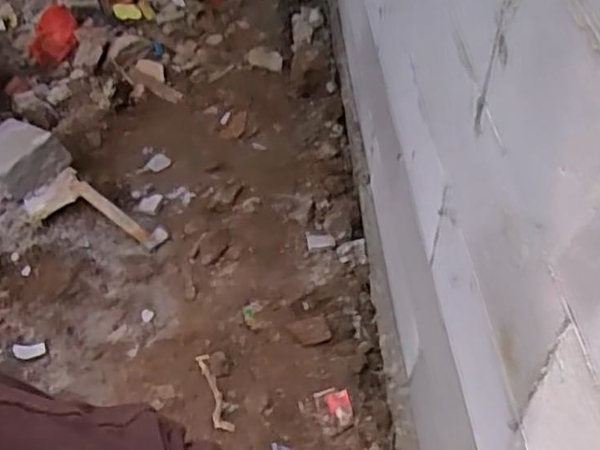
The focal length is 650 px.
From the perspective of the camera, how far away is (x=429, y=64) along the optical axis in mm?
1019

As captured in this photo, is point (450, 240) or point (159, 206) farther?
point (159, 206)

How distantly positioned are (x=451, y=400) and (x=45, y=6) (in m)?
1.993

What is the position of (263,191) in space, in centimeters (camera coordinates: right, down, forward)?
(-10.5, -9.7, 188.1)

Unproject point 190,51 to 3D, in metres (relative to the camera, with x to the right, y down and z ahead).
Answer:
(-0.396, -0.626, 2.335)

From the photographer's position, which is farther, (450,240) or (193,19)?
(193,19)

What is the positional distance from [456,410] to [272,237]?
29.07 inches

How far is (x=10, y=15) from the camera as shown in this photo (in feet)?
7.922

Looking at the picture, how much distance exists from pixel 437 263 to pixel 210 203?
1.003 metres

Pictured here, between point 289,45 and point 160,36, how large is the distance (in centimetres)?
47.9

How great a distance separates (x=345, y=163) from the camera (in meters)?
1.917

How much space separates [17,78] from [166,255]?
986 mm

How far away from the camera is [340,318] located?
160.0cm

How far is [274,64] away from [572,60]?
1917mm

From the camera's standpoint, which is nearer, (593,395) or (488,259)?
(593,395)

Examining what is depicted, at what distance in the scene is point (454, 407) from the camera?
122.8cm

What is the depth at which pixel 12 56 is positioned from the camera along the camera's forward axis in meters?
2.329

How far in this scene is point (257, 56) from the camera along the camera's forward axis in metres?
2.365

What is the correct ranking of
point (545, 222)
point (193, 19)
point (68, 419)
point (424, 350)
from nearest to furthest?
point (68, 419) < point (545, 222) < point (424, 350) < point (193, 19)

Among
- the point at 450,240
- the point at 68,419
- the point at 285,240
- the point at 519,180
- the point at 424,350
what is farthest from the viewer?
the point at 285,240

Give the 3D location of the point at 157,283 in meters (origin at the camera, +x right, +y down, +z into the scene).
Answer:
(-0.369, 0.151, 1.677)

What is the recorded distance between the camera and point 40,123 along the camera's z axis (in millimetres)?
2152

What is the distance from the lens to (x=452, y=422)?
1.226 meters
